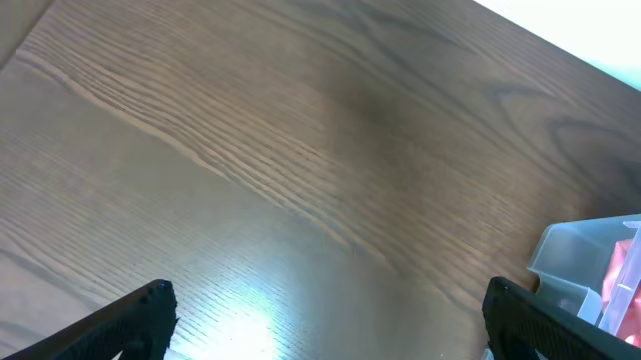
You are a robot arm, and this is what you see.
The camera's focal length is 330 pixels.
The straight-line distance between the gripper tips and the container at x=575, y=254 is 407 mm.
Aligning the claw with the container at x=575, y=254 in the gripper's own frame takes 293 mm to the right and 168 mm down.
